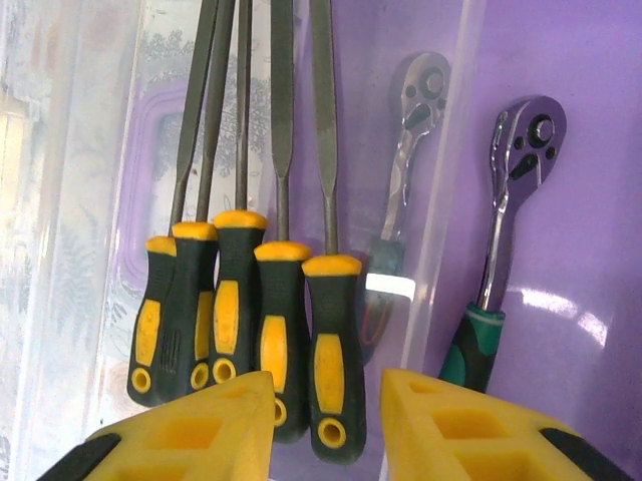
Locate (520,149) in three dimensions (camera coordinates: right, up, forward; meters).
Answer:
(0.078, 0.036, 0.154)

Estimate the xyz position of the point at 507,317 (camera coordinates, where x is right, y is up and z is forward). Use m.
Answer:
(0.082, -0.035, 0.175)

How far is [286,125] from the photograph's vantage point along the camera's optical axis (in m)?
0.115

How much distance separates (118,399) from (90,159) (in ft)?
0.523

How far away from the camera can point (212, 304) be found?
4.94 inches

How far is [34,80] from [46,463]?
27.4 centimetres

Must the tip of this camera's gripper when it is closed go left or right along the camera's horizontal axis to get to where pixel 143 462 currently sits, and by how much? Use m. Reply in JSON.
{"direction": "left", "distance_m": 0.028}

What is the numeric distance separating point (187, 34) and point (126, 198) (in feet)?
0.353

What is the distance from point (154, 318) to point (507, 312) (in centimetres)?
14.6

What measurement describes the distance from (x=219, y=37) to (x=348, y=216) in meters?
0.098

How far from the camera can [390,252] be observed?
192 mm

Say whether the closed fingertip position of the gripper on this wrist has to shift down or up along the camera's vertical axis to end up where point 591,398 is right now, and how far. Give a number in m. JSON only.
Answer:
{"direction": "down", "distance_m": 0.031}

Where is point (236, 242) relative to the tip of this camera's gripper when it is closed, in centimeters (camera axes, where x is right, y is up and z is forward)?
(-2.9, 3.5, 3.0)

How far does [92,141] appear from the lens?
25.9 centimetres

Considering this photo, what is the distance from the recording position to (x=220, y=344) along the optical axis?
120 millimetres

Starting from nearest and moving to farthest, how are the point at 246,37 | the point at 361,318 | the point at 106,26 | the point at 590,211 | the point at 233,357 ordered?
the point at 233,357 < the point at 246,37 < the point at 590,211 < the point at 361,318 < the point at 106,26

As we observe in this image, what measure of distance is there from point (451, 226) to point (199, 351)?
0.122 metres

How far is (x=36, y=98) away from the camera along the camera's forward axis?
10.89 inches

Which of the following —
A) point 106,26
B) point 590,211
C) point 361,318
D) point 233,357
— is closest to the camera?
point 233,357

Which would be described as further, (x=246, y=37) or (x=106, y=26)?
(x=106, y=26)

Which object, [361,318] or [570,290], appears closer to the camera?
[570,290]

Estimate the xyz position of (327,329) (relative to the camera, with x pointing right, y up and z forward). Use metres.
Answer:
(0.001, -0.026, 0.113)

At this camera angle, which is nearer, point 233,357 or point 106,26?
point 233,357

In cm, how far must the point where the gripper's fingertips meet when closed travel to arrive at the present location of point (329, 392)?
1.8

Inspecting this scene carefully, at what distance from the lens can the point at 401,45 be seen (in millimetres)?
189

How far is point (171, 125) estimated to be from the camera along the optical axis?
23.7 cm

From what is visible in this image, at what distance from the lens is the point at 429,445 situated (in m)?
0.060
